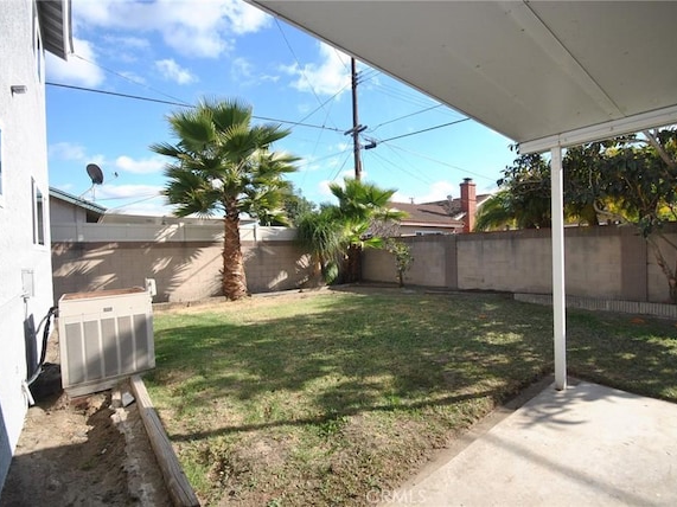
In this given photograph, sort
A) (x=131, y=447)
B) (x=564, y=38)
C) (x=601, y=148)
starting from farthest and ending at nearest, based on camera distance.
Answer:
(x=601, y=148) > (x=131, y=447) > (x=564, y=38)

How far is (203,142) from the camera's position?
842cm

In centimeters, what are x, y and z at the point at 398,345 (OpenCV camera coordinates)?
(82, 123, 490)

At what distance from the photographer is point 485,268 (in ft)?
30.9

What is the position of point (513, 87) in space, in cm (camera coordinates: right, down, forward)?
(125, -118, 256)

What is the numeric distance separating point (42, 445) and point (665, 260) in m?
9.04

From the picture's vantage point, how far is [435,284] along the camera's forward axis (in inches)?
425

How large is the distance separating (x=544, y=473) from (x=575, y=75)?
253 centimetres

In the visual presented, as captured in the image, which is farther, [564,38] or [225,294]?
[225,294]

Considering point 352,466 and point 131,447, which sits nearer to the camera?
point 352,466

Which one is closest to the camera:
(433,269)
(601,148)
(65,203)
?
(601,148)

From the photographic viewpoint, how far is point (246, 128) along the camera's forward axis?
8604 mm

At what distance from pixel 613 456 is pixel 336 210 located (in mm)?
10168

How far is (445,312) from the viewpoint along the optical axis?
277 inches

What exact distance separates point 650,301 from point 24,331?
942cm

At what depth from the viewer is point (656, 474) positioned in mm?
2107

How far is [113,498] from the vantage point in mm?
2415

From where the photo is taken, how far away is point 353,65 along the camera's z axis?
14.6m

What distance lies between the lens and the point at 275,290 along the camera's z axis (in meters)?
11.4

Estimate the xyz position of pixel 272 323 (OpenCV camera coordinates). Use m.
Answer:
(-1.18, 1.26, 6.62)

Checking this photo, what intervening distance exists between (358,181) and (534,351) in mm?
8120

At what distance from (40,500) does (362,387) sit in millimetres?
2424

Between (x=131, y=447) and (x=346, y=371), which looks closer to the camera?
(x=131, y=447)
